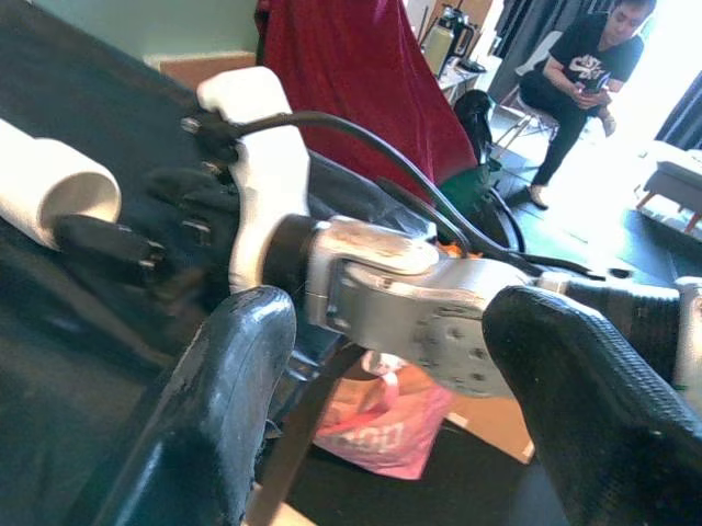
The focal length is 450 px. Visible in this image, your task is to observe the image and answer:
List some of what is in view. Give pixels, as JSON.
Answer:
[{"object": "person", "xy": [586, 65]}]

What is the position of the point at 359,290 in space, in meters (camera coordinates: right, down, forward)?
(0.003, 0.014, 0.227)

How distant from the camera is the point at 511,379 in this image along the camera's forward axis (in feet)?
0.314

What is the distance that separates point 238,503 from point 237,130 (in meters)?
0.196

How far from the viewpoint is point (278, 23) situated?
0.932 meters

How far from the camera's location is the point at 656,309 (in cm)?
19.3

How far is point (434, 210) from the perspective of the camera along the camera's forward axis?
10.52 inches

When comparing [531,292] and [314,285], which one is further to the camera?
[314,285]

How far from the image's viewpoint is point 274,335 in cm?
8.9

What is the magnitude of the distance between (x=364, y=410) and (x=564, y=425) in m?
0.746

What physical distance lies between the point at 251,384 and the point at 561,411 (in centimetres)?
5.2

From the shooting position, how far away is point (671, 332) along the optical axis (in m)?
0.188

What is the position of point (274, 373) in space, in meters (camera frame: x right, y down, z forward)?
(-0.016, 0.023, 0.093)

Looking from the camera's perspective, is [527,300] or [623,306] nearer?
[527,300]

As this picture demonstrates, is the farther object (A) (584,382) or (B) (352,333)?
(B) (352,333)

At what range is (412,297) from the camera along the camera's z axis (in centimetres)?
21.2

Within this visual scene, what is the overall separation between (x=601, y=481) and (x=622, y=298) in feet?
0.525

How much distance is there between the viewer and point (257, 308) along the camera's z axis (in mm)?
86
